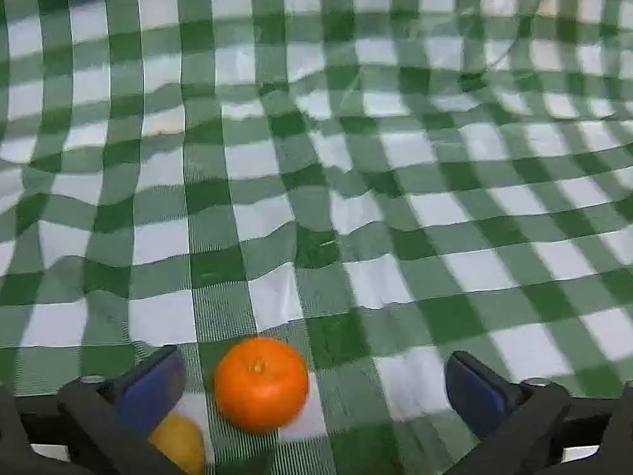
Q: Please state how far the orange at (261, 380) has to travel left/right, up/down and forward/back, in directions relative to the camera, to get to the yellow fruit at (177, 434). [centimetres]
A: 3.0 to the left, 1.9 down, 1.1 back
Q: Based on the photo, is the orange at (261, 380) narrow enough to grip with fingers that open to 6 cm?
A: yes
